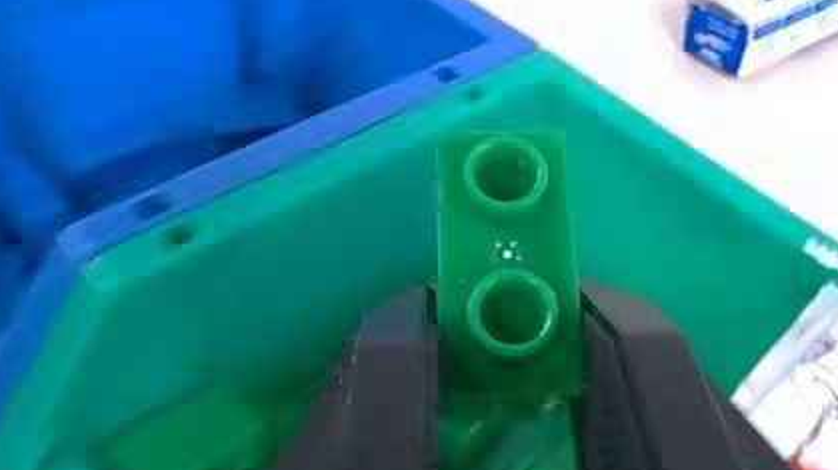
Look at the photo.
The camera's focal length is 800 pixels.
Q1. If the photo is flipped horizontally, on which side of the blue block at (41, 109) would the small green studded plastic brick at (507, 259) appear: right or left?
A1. left

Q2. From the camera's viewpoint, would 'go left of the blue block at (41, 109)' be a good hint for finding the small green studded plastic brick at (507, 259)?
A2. no

